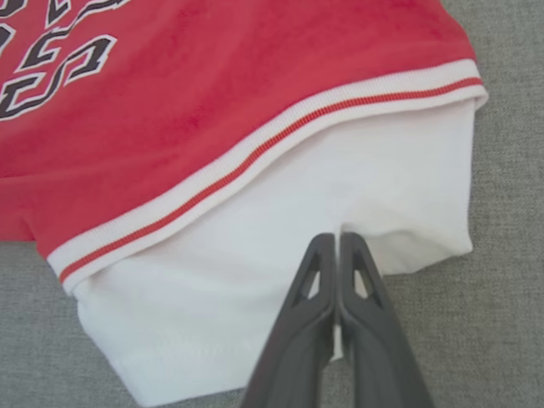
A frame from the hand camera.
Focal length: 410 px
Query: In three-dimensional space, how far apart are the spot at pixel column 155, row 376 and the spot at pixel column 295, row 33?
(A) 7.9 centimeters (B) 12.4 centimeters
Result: B
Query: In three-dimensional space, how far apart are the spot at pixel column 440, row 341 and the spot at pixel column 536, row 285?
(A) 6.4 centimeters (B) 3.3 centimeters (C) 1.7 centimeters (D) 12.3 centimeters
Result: B
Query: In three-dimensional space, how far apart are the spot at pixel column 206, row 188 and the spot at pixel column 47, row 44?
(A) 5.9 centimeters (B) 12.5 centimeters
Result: B
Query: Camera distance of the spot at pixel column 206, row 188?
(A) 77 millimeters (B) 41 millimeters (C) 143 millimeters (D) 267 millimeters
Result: C
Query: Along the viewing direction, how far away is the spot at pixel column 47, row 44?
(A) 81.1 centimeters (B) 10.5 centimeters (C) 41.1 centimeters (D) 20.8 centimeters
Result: D
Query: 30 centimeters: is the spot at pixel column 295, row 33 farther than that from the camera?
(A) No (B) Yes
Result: A
